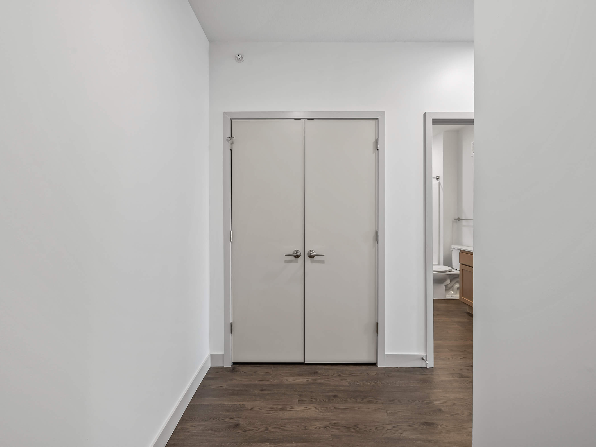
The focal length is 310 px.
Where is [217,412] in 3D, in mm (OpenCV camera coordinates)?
(-513, 1205, 1990)

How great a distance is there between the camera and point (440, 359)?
273cm

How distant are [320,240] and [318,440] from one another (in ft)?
4.62

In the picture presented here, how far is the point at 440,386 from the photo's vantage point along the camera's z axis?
2.33 metres

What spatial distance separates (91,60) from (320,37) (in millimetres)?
1953

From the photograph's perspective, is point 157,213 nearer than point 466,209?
Yes

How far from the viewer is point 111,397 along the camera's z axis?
120cm

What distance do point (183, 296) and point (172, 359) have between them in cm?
38

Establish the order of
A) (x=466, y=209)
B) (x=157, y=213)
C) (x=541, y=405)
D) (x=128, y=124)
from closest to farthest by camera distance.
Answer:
(x=541, y=405), (x=128, y=124), (x=157, y=213), (x=466, y=209)

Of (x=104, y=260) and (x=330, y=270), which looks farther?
(x=330, y=270)

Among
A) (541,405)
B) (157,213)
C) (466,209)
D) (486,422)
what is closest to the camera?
(541,405)

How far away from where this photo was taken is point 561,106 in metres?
0.74

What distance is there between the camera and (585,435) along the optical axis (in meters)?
0.69

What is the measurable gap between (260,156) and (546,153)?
2.12 meters

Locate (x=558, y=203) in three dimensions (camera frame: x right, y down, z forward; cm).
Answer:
(63, -5, 76)

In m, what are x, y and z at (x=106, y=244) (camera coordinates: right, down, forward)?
(-0.73, 0.08, 1.19)

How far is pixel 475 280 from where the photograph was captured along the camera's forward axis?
3.61 ft

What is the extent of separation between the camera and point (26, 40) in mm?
832

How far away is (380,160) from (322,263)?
0.99 m

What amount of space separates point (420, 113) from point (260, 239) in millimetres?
1726

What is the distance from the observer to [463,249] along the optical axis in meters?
4.07

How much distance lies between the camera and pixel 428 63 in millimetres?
2651

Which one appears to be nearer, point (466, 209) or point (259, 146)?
point (259, 146)
